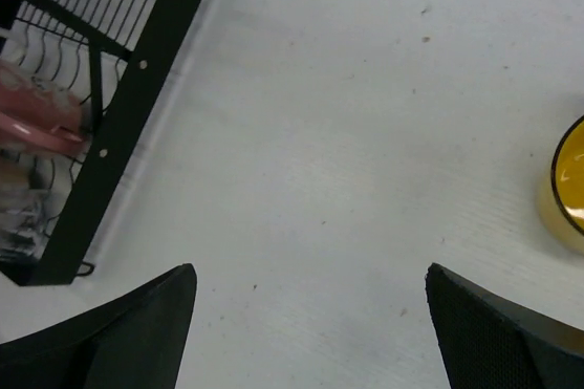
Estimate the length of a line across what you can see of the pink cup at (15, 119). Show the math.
Physical size ≈ 7.2 cm
Edges: (4, 143), (35, 78)
Size in the image = √((35 - 4)² + (143 - 78)²) = 72 px
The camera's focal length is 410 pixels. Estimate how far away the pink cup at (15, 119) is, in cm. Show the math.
Depth = focal length · physical size / size in the image = 410 · 7.2 / 72 = 41.0 cm
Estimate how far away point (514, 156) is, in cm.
31.7
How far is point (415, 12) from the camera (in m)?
0.360
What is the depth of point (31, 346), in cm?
7.6
